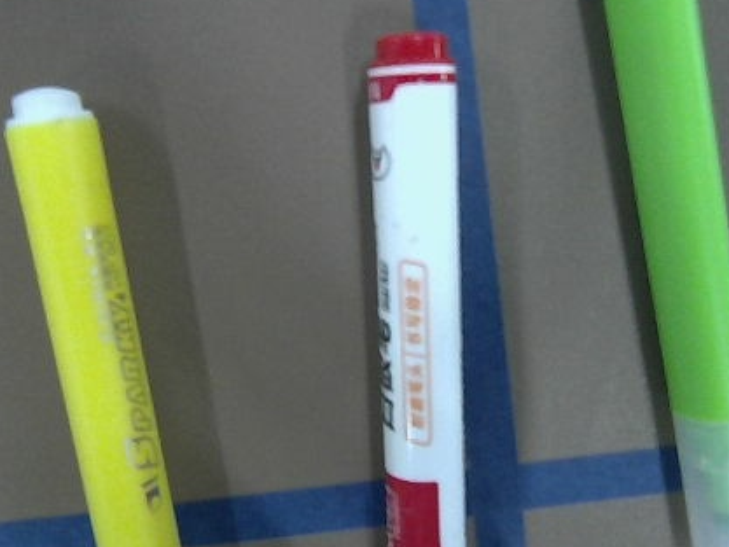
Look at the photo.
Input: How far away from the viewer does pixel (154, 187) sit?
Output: 6.1 in
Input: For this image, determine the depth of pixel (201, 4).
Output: 5.9 in
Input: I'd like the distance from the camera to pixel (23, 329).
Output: 6.3 in
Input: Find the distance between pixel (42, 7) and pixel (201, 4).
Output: 1.2 in
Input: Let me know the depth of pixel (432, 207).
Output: 5.6 in
